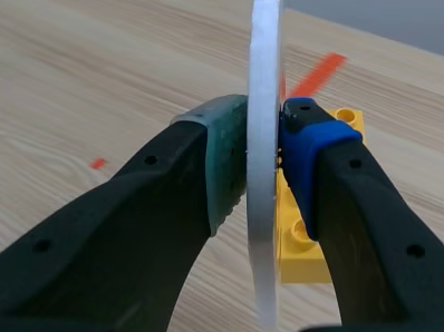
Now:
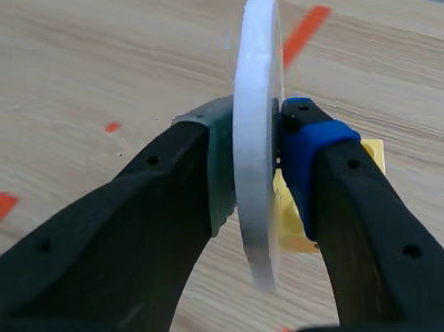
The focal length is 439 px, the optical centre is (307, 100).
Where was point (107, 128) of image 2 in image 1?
[92, 164]
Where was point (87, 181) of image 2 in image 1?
hidden
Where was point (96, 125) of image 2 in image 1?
[81, 160]
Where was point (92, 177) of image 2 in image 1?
hidden
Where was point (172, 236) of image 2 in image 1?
on the gripper
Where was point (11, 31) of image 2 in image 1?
[14, 50]
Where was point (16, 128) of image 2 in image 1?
out of view
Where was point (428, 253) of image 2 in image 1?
on the gripper
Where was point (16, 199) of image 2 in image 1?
out of view
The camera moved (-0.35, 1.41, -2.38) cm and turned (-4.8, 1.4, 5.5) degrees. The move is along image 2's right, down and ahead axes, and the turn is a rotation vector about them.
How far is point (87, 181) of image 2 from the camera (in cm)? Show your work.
In image 1: hidden, so can't triangulate
Depth by eye ~ 30.2 cm
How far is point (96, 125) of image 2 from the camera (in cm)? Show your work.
In image 1: (81, 160)
Lens distortion: small
Without the rotation = (81, 160) rotated by (4.8, -1.4, -5.5) degrees = (75, 145)
Shift in x = 75 - 96 = -21 px
Pixels from centre = 75 - 307 = -232 px
Depth = (focal length * move right - pixels from centre * move ahead) / shift = (439 * (-0.35) - (-232) * (-2.38)) / (-21) = (-153.65 - 552.16) / (-21) = -705.81 / (-21) = 33.6 cm
